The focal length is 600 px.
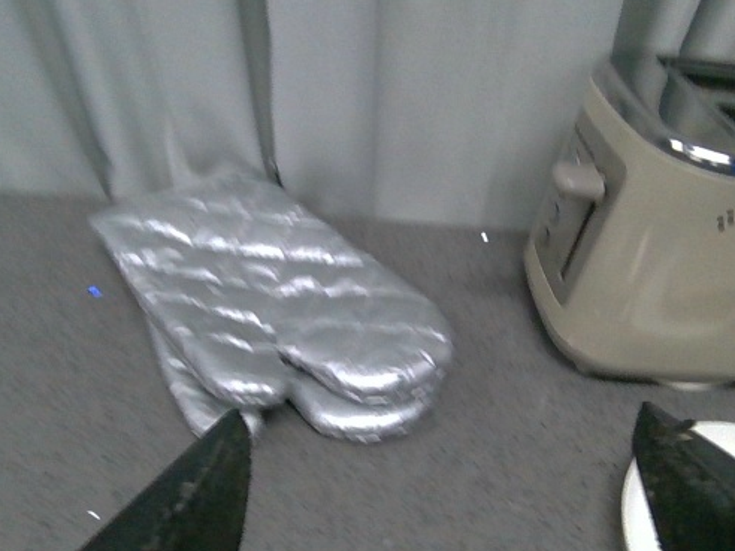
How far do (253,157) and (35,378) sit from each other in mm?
248

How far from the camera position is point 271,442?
0.360 meters

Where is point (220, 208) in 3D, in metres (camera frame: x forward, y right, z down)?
(0.478, -0.116, -0.053)

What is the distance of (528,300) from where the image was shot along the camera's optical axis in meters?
0.492

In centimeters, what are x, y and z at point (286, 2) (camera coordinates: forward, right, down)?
(42.7, -5.6, -18.9)

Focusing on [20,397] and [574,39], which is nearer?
[20,397]

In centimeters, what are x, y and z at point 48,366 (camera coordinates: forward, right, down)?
(38.9, -20.9, 6.0)

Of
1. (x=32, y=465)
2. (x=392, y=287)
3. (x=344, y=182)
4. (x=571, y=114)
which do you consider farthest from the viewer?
(x=344, y=182)

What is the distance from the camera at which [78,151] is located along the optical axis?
0.522 m

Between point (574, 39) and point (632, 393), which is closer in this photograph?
point (632, 393)

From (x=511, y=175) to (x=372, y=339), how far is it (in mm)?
239

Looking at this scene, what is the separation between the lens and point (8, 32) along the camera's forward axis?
46.1 cm

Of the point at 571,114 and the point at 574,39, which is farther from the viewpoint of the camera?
the point at 571,114

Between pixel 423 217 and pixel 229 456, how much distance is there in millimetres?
495

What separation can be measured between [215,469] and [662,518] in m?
0.066

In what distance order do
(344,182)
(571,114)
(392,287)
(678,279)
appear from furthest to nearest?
(344,182), (571,114), (392,287), (678,279)

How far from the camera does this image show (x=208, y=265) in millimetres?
436

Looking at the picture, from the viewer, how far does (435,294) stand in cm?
48.7

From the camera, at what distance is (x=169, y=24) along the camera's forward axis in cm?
44.8

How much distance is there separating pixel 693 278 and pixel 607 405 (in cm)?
10.9

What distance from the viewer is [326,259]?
447mm

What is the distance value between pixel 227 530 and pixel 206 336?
11.38 inches

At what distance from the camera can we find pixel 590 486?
358 mm
